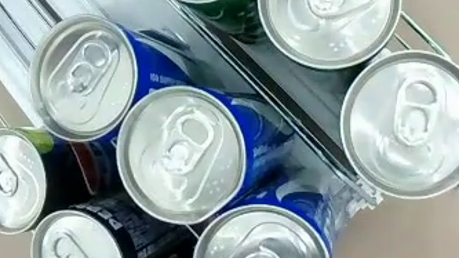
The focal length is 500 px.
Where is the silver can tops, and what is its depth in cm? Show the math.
Position in the image: (179, 155)
Endpoints: (138, 104), (222, 205)
Size in the image = √((222 - 138)² + (205 - 104)²) = 131 px
Actual size ≈ 5.0 cm
Distance = focal length × actual size / size in the image = 500 × 5.0 / 131 = 19.1 cm
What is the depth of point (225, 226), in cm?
17.9
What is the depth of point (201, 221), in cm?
18.2
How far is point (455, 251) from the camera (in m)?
0.291
